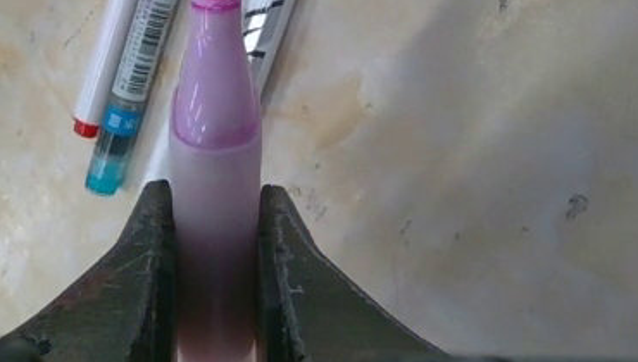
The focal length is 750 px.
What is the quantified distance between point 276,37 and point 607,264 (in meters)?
0.086

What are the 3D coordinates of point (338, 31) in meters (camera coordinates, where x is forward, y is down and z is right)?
(0.174, -0.035, 0.004)

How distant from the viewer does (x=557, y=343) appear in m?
0.166

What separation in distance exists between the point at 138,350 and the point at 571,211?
0.368 ft

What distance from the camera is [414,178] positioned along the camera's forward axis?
0.568ft

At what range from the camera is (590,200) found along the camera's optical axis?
0.518 ft

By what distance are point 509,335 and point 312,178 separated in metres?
0.056

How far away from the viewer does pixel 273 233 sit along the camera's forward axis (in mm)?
114

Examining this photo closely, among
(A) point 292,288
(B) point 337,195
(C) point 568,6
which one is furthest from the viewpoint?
(B) point 337,195

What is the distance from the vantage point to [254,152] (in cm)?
11.1

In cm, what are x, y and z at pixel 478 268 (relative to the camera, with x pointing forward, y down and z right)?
(17.1, 1.9, 3.4)

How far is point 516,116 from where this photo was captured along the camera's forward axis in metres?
0.161

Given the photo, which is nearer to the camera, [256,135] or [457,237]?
[256,135]

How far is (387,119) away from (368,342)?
101mm

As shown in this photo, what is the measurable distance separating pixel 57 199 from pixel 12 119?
0.030 metres

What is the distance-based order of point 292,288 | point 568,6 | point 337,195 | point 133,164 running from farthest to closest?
point 133,164 → point 337,195 → point 568,6 → point 292,288

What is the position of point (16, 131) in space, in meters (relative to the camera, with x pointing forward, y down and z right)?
(0.226, -0.015, -0.095)

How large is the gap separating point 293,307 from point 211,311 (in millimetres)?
37

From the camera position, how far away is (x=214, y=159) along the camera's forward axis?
108 mm

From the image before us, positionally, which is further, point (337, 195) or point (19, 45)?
point (19, 45)

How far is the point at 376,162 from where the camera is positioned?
0.177 m

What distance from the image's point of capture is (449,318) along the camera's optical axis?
0.577ft

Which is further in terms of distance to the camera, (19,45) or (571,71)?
(19,45)
